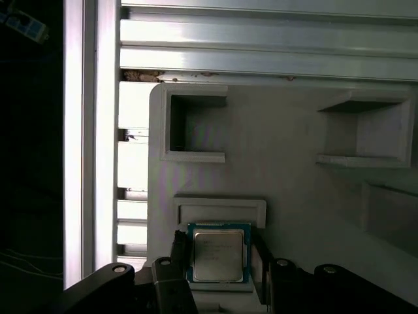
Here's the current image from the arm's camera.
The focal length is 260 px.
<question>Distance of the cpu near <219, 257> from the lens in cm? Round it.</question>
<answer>I'd say 15 cm.</answer>
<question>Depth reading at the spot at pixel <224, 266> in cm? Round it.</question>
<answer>It's roughly 15 cm from the lens.</answer>
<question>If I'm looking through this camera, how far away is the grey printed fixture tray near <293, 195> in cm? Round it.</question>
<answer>Estimated at 17 cm.</answer>
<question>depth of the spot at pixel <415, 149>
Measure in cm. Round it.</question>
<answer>That's 17 cm.</answer>
